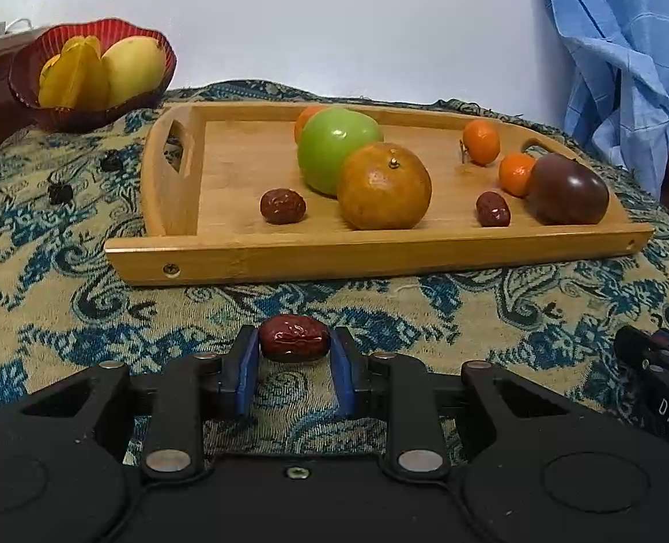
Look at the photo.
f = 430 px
Comparing the paisley cloth at x=11, y=238 and the red bowl at x=29, y=91, the more distant object is the red bowl.
Between the green apple at x=337, y=149 and the mango at x=132, y=68, the one more in the foreground is the green apple.
The distance from point x=331, y=49 to the wooden tray at x=380, y=253 is 58 cm.
The camera depth at point x=282, y=294 is 22 cm.
The straight-line distance between the red bowl at x=29, y=91 and the green apple at x=337, y=149 is 41 cm.
Looking through the camera, the wooden tray at x=380, y=253 is about 22 cm away.
